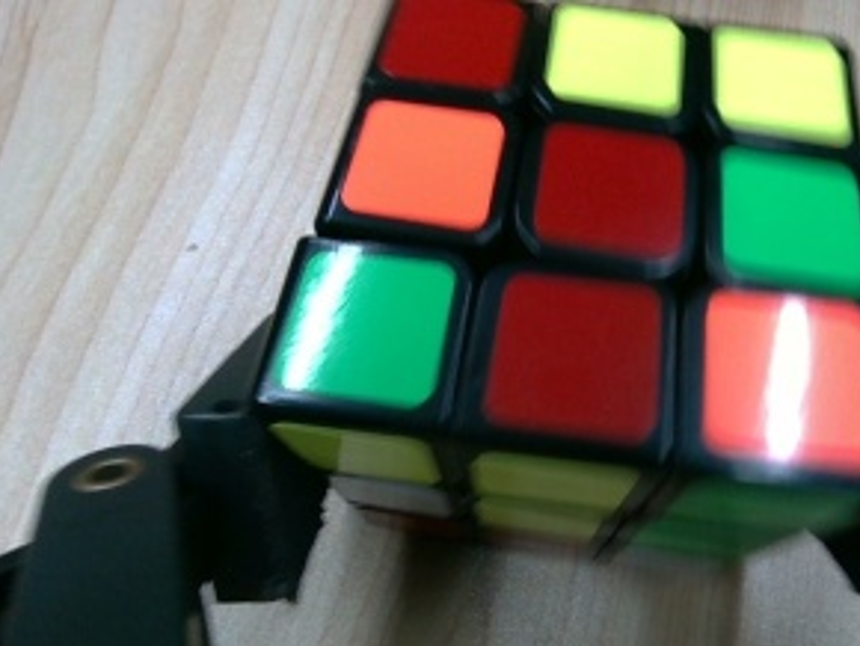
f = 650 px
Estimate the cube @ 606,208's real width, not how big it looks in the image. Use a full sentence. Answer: To fit around the cube @ 606,208, the fingers should spread 1.7 cm.
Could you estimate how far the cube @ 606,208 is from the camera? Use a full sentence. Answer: The camera's distance to the cube @ 606,208 comes out to 6.2 cm.
